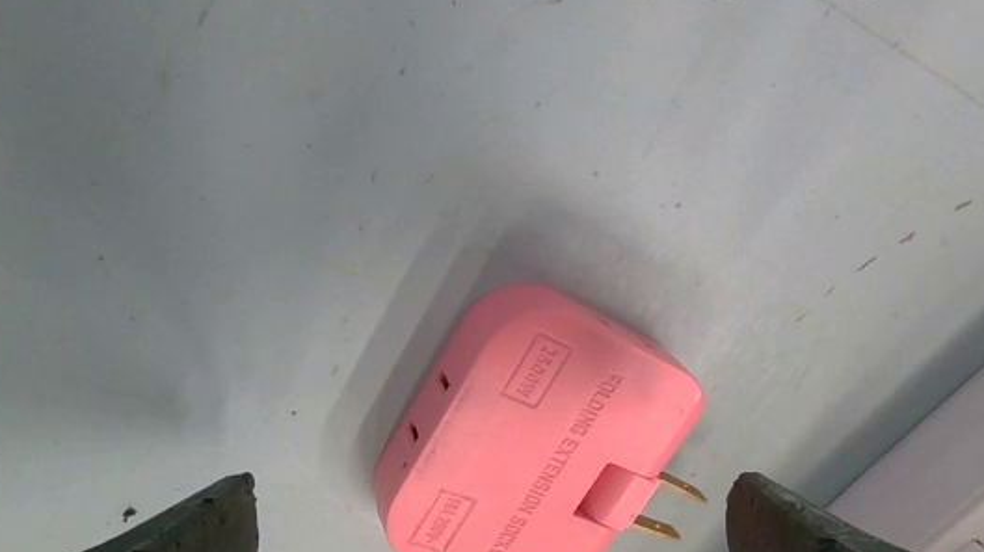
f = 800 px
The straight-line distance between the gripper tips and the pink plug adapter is 2.0 centimeters.
